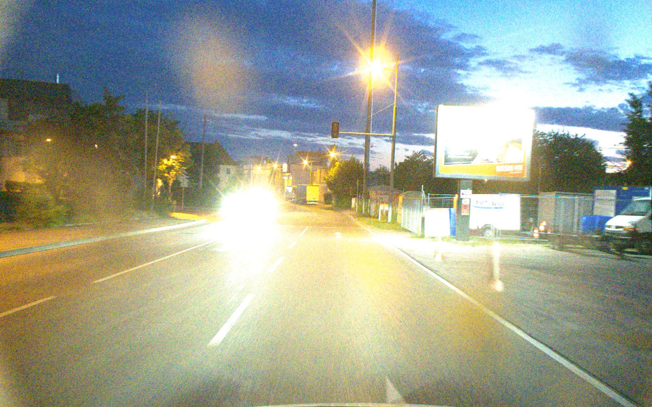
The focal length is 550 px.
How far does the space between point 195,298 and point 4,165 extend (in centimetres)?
6446

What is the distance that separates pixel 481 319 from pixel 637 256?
13988 mm

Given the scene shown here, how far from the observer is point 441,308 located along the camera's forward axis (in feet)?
26.8

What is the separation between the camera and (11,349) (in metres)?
5.60

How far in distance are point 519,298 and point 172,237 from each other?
15431mm

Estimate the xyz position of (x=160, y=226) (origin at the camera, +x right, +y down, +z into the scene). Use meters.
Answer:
(-8.37, 1.22, 26.93)

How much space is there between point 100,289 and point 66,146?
126ft

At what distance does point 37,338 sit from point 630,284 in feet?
36.9

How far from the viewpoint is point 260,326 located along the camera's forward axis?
22.0ft

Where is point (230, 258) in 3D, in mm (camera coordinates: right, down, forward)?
(-2645, 1475, 14426)

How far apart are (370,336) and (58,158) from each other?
43.0 meters

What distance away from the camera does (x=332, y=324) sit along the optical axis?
6.96 metres

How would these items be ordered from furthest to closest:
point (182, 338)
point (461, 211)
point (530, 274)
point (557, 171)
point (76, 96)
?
1. point (76, 96)
2. point (557, 171)
3. point (461, 211)
4. point (530, 274)
5. point (182, 338)

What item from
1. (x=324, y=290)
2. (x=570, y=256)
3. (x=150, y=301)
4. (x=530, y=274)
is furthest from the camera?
(x=570, y=256)

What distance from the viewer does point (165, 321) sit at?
23.0 feet

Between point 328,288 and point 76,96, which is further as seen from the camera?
point 76,96

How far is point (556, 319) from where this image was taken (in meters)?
7.87

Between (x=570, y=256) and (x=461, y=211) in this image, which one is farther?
(x=461, y=211)

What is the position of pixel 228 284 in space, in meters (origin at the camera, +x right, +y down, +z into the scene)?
(-1.91, 1.49, 10.17)

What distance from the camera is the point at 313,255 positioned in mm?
15778

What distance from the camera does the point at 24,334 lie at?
6.13 m

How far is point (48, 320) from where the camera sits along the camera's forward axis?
6927 mm
